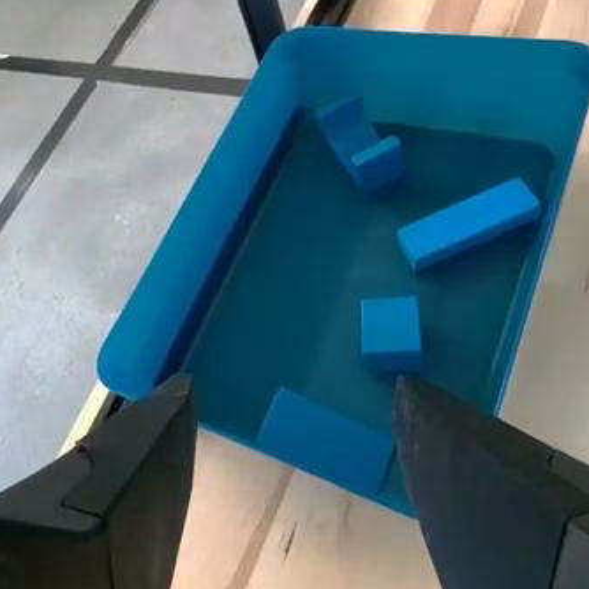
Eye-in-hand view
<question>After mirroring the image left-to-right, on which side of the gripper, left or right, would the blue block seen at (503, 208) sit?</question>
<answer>Left.</answer>
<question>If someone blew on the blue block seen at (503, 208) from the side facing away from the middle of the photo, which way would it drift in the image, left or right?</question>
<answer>Left.</answer>
